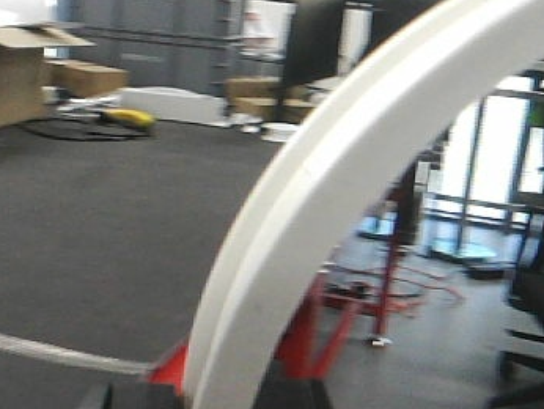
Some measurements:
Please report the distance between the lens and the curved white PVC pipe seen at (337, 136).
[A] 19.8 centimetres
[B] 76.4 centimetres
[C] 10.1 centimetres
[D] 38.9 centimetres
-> [C] 10.1 centimetres
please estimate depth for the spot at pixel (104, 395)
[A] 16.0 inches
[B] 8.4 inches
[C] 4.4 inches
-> [C] 4.4 inches
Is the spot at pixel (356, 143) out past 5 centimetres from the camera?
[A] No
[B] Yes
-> [B] Yes
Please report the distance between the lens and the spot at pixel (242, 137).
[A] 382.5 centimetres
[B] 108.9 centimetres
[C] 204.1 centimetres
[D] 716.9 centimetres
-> [C] 204.1 centimetres
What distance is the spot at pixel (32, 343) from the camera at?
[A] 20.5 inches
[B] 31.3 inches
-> [B] 31.3 inches
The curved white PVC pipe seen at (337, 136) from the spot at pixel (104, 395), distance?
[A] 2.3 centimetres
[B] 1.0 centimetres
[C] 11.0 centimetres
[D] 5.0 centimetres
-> [D] 5.0 centimetres
